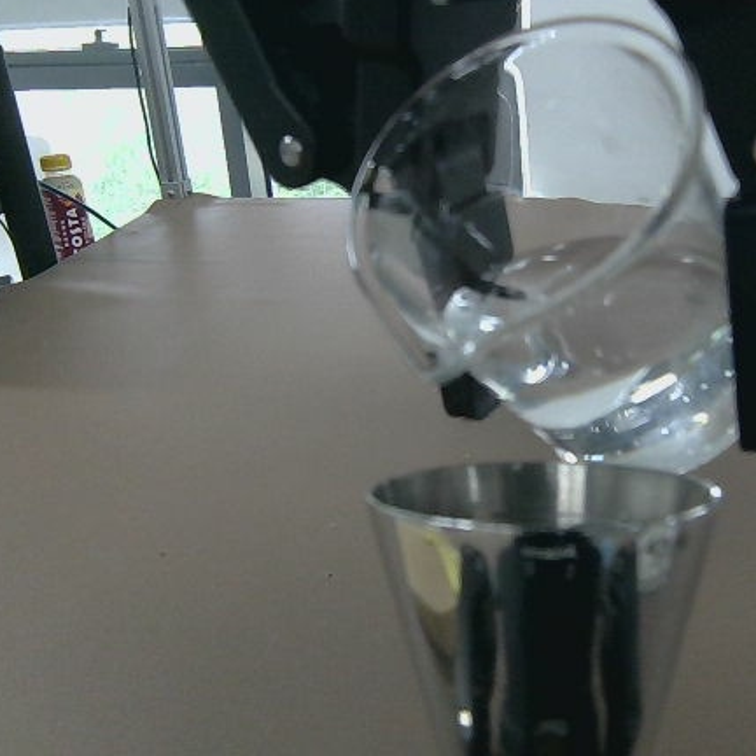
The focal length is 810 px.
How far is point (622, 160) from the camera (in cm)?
11.0
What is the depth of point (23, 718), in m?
0.339
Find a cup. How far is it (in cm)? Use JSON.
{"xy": [543, 580], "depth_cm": 9.1}
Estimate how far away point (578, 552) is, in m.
0.090
